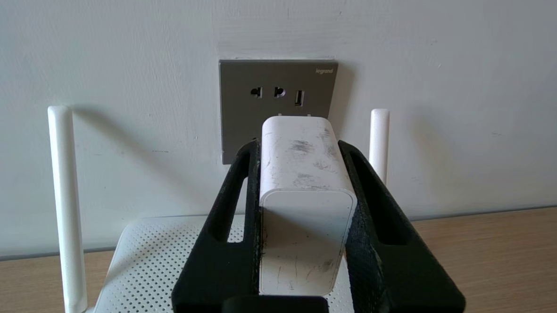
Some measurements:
[request] What's the camera depth reading for the spot at pixel (375, 84)? Reply in plain English.
[reply] The distance from the camera to the spot at pixel (375, 84) comes out to 0.245 metres.
[request] Range to the wall socket? Reply in plain English. Not visible? Then just say skip.
[reply] The depth of the wall socket is 0.228 metres.
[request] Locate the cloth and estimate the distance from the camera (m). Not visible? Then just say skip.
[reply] skip
